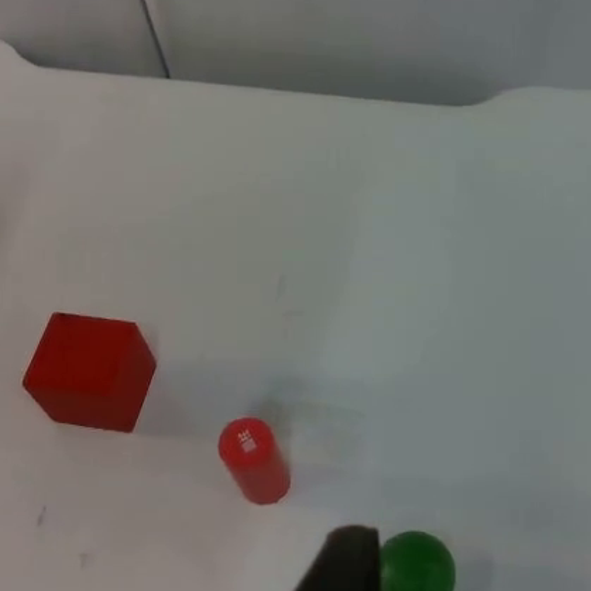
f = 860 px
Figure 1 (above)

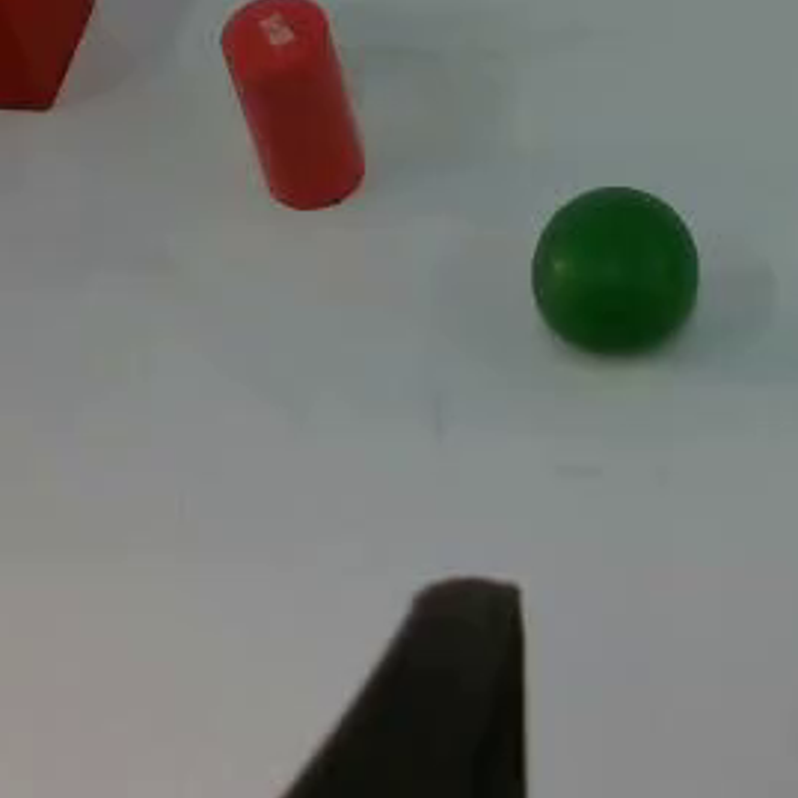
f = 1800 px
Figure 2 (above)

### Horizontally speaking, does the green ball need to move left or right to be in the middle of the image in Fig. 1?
left

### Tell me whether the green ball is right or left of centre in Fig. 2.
right

